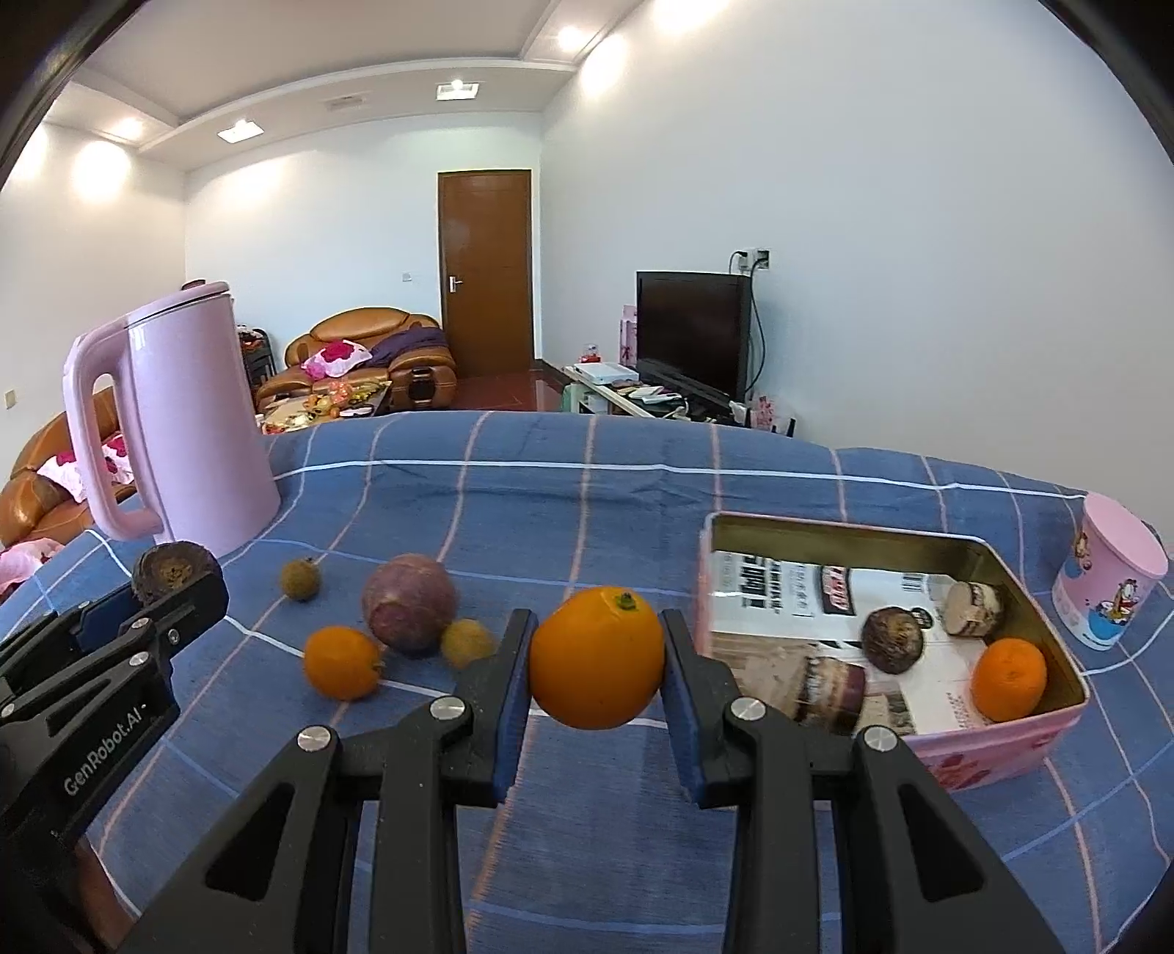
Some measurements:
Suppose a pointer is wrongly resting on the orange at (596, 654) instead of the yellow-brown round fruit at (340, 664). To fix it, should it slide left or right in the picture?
left
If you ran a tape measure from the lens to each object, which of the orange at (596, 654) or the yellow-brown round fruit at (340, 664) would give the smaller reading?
the orange
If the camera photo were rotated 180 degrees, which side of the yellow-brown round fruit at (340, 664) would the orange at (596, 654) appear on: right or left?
left
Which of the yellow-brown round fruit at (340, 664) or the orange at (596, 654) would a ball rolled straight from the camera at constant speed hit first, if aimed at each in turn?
the orange
